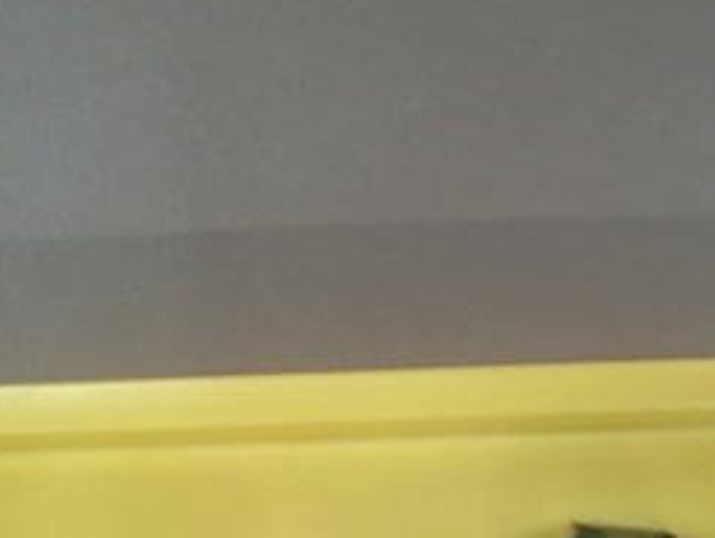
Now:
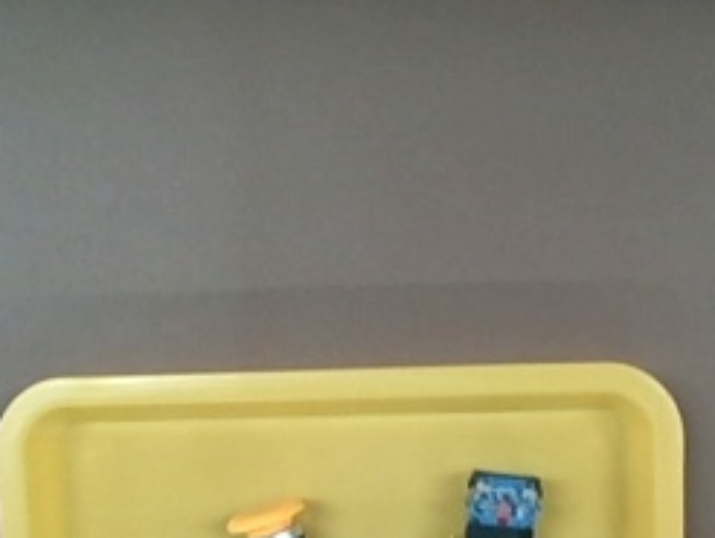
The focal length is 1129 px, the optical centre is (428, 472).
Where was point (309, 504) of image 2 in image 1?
out of view
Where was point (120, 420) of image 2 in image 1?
out of view
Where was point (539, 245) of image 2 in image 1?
[686, 154]
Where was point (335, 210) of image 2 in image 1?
[345, 95]
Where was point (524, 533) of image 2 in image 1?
out of view
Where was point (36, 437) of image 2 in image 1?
out of view
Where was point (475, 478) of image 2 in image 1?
out of view
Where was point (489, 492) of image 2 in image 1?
out of view
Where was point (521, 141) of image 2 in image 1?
out of view
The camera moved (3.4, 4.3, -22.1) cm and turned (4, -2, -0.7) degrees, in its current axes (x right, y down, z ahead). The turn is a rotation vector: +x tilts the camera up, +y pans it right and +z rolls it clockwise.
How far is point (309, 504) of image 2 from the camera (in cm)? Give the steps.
In image 1: out of view, so can't triangulate
Depth ≈ 57.6 cm
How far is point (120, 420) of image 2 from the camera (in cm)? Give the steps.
In image 1: out of view, so can't triangulate
Depth ≈ 57.2 cm
